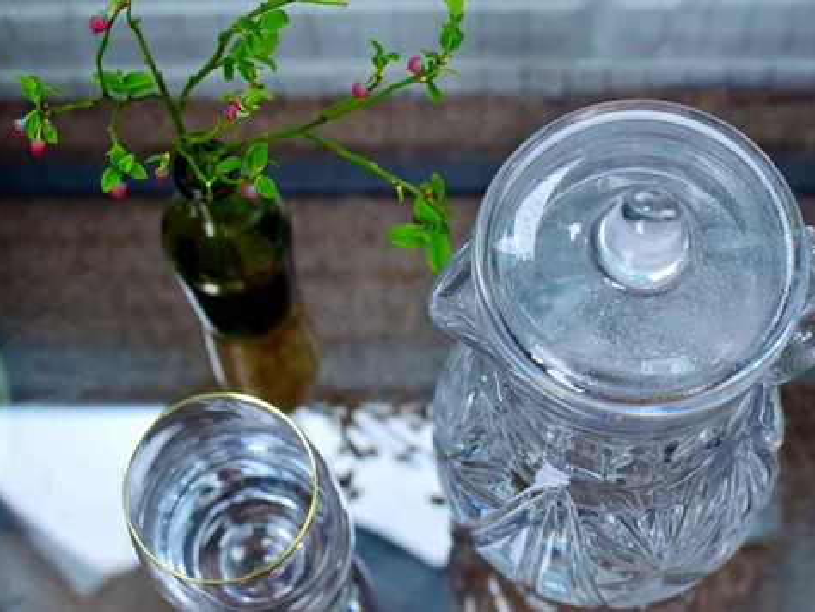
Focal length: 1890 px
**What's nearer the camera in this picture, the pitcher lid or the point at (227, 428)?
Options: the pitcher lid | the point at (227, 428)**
the pitcher lid

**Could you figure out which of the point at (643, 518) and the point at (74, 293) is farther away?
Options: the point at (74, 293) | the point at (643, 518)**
the point at (74, 293)

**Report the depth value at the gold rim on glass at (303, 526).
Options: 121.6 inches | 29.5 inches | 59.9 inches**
29.5 inches

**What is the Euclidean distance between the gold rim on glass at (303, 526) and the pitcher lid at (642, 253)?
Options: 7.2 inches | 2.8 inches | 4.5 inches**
7.2 inches

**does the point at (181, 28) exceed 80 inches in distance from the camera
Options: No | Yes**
No

